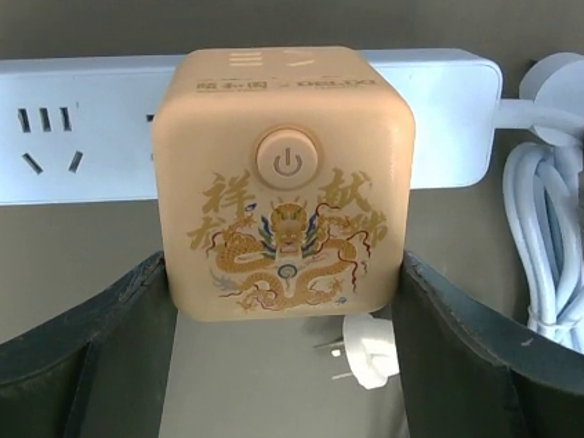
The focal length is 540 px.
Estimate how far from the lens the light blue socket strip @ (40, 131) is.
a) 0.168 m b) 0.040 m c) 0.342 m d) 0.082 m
a
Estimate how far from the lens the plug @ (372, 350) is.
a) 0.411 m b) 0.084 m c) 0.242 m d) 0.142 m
c
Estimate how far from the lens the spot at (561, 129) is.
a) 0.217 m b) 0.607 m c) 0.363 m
a
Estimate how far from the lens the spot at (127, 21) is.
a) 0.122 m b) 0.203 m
b
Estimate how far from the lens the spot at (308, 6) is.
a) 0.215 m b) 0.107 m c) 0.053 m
a
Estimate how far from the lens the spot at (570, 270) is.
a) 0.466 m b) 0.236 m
b
